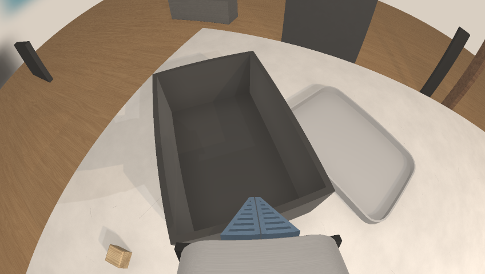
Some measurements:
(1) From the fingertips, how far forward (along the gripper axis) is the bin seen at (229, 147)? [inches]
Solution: 6.3 inches
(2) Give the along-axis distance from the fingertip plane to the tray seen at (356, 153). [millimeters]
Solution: 143 millimeters
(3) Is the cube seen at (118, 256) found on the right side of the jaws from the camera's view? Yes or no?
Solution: No
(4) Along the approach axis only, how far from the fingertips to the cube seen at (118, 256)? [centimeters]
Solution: 0.9 centimeters
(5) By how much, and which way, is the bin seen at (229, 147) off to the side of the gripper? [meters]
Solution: 0.025 meters left
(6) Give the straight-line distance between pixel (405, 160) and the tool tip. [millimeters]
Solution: 311 millimeters
